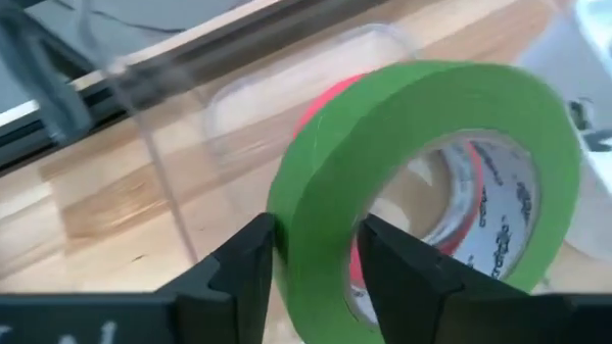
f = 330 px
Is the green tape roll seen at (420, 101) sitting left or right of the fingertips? right
